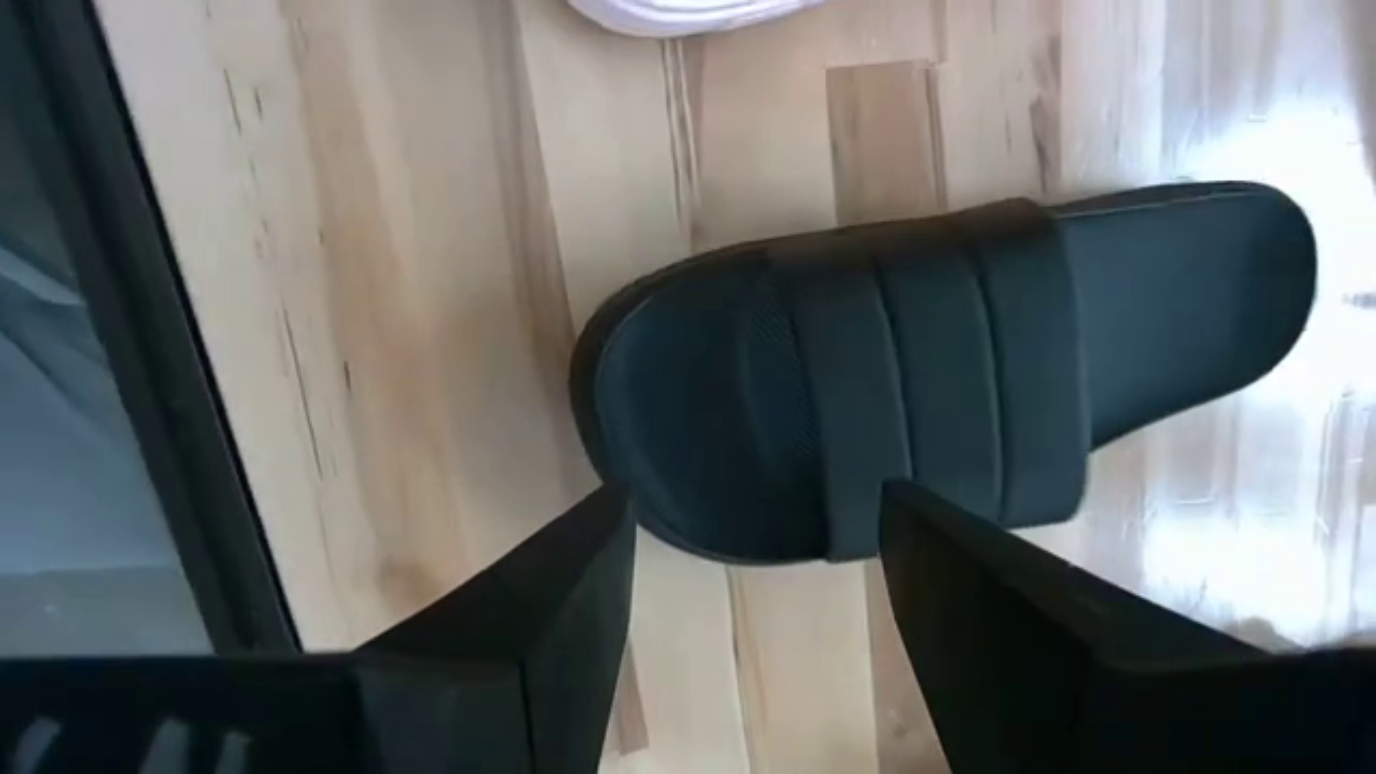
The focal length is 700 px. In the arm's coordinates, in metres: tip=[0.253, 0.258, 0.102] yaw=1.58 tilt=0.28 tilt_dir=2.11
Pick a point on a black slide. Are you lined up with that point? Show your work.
Black slide: at (925, 377)
Spot straight below the gripper: (671, 395)
Offset right in the image ≈ 0.062 m
Offset up in the image ≈ 0.005 m
Image right, in the arm's axes = (cos(yaw), sin(yaw)) = (cos(1.58), sin(1.58)) = (-0.009, 1.000)
Image up, in the arm's axes = (-sin(yaw), cos(yaw)) = (-1.000, -0.009)
Move = offset right × image right + offset up × image up = 0.062 × (-0.009, 1.000) + 0.005 × (-1.000, -0.009) = (-0.006, 0.062) m
Target = tip + move = (0.253, 0.258) + (-0.006, 0.062) = (0.247, 0.320) m
Length of the move = √((-0.006)² + 0.062²) = 0.062 m
Lined up (within 0.02 m)? 0.062 ≥ 0.02, so no
